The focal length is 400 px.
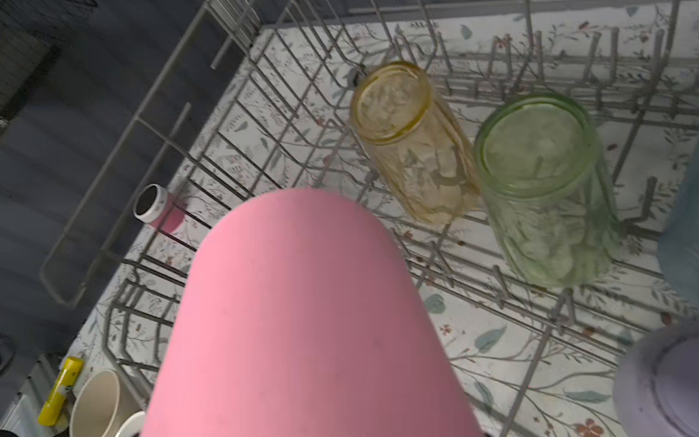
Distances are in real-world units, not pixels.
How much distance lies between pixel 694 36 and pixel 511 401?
358mm

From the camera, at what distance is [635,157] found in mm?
381

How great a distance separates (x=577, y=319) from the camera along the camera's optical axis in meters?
0.35

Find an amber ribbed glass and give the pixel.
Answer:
(407,150)

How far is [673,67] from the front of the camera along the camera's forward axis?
403mm

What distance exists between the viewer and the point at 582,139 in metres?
0.21

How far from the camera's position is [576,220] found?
0.811 feet

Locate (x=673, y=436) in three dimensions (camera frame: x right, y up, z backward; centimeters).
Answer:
(13.5, -8.6, -18.1)

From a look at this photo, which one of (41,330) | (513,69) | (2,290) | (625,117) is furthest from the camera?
(41,330)

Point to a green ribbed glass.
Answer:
[542,188]

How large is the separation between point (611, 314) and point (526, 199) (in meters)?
0.17

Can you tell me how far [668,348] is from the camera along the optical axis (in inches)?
7.48

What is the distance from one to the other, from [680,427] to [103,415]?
1.662 ft

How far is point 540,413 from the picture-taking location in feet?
1.07

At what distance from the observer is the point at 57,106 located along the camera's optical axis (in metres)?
0.63

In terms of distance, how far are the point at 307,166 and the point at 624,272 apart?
37.7 cm

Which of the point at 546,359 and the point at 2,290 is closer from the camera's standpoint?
the point at 546,359

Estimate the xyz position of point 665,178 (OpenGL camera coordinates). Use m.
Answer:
(0.262, 0.031, -0.363)

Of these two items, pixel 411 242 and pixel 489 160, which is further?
pixel 411 242
